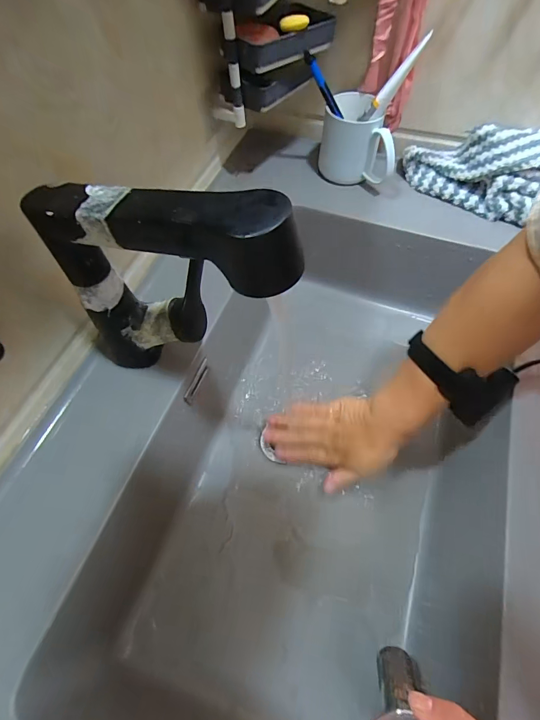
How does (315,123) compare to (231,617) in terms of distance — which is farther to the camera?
(315,123)

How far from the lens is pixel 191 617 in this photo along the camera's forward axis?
0.379 meters

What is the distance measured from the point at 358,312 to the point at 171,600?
0.469m

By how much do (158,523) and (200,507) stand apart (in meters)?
0.051

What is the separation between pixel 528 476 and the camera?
1.226 feet

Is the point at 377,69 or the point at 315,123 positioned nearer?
the point at 377,69

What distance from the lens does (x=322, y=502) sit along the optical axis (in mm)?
454

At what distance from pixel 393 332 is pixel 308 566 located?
1.168 feet

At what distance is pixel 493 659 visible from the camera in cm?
31.2

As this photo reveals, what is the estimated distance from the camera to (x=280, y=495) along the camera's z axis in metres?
0.458

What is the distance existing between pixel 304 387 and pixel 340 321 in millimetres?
132

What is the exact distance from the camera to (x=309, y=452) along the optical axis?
1.477 ft

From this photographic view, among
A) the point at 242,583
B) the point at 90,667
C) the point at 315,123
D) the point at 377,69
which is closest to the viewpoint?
the point at 90,667

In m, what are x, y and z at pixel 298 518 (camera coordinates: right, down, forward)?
(0.035, 0.198, 0.447)

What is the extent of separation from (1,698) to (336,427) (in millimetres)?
362

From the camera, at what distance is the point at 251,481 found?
0.464m

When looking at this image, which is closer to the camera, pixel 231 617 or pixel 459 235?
pixel 231 617

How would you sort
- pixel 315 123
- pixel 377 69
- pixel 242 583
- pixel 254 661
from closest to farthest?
pixel 254 661
pixel 242 583
pixel 377 69
pixel 315 123

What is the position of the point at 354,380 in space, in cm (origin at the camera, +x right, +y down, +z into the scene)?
(12.7, 3.0, 53.5)

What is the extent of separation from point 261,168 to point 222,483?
0.486m

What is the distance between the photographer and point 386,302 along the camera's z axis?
23.43 inches

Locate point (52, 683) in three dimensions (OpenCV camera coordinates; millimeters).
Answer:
(-179, 266, 294)

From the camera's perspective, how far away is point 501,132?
1.518 feet
